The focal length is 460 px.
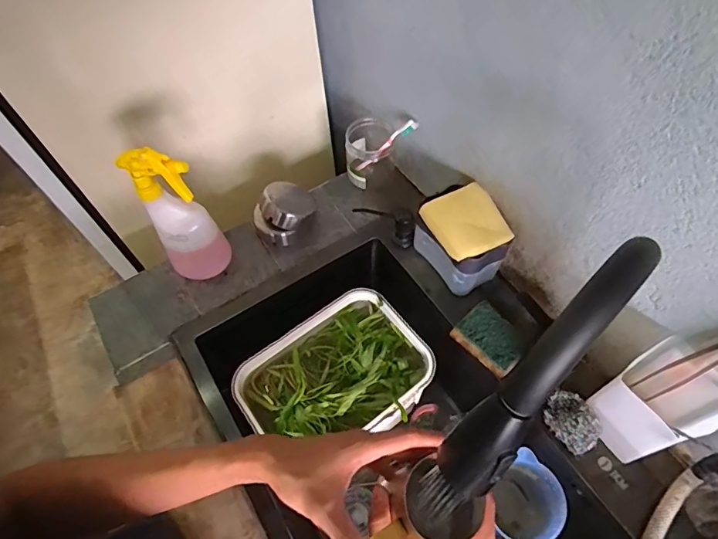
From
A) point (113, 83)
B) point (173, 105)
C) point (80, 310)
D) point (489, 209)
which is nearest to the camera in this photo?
point (489, 209)

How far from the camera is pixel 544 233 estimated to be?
0.624m

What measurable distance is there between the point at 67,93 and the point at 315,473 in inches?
42.35

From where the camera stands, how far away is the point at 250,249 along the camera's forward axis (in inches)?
31.82

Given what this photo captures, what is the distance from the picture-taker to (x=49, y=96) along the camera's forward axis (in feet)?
3.509

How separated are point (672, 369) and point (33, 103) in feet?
4.497

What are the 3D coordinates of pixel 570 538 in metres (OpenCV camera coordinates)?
(0.328, 0.418, 0.708)

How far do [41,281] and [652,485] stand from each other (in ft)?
6.861

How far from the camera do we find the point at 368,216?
0.850m

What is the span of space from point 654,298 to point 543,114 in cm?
24.3

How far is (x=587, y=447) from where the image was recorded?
1.927 ft

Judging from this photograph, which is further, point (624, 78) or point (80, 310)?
point (80, 310)

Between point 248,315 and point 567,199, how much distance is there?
0.521 meters

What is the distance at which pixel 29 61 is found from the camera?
0.986 metres

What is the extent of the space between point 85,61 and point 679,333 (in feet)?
3.906

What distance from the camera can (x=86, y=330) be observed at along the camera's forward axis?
1676mm

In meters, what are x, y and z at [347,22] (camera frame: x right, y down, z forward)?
(-0.022, -0.461, 0.853)

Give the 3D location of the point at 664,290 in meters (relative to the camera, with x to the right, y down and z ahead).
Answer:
(0.335, 0.023, 0.500)

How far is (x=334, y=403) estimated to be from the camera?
0.679 meters

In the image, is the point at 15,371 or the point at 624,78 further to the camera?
the point at 15,371

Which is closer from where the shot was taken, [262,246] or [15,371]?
[262,246]

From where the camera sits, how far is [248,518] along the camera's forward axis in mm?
571

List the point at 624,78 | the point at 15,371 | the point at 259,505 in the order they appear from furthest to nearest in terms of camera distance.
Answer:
1. the point at 15,371
2. the point at 259,505
3. the point at 624,78
